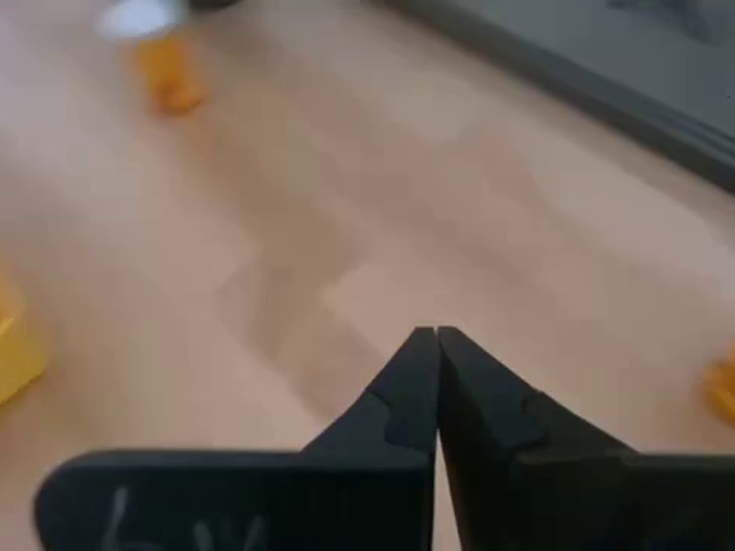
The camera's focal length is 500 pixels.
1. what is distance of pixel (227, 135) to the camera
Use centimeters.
36.8 cm.
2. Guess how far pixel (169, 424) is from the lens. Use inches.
9.9 in.
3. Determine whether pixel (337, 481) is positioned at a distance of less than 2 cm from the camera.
No.
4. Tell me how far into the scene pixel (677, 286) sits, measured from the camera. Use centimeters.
28.6 cm.
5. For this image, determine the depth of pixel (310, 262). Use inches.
11.9 in.
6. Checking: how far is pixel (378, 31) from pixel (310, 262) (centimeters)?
25.3 cm.
